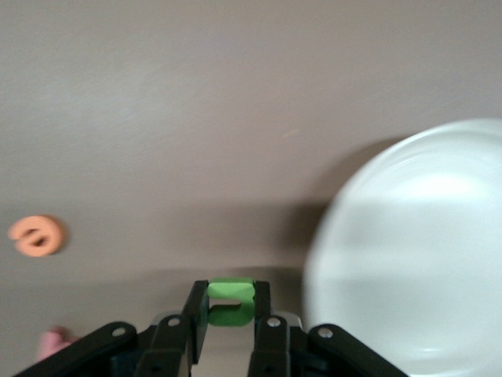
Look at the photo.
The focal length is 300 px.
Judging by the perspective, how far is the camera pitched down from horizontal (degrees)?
85

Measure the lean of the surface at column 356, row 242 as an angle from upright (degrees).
72

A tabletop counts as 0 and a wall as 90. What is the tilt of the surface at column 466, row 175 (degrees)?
14

